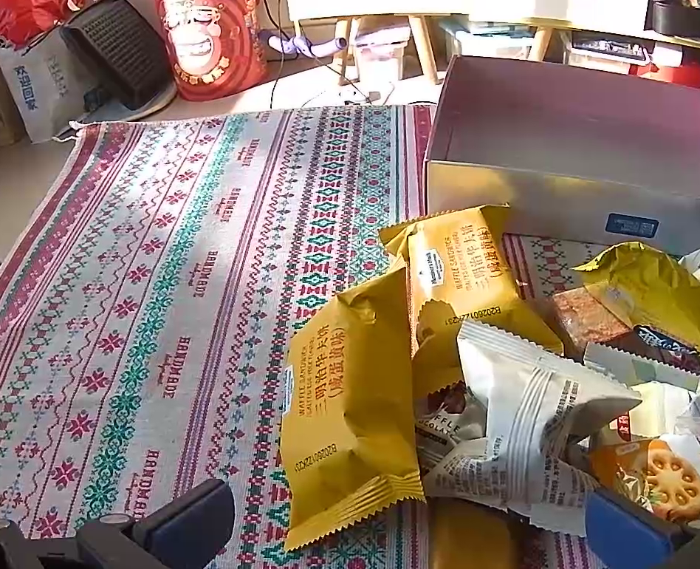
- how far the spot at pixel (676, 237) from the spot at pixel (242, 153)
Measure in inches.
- The distance is about 12.7 inches.
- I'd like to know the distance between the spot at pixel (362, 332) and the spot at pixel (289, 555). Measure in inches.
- Just about 3.7 inches.
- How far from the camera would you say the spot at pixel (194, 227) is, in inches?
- That's 14.2 inches.
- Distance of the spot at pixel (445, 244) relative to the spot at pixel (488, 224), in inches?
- My estimate is 1.1 inches.
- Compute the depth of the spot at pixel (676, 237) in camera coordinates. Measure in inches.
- Its depth is about 11.4 inches.
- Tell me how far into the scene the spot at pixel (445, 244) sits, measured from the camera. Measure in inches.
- Looks like 10.5 inches.
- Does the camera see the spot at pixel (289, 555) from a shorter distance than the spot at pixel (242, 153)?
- Yes.
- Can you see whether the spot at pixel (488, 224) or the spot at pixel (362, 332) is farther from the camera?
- The more distant is the spot at pixel (488, 224).
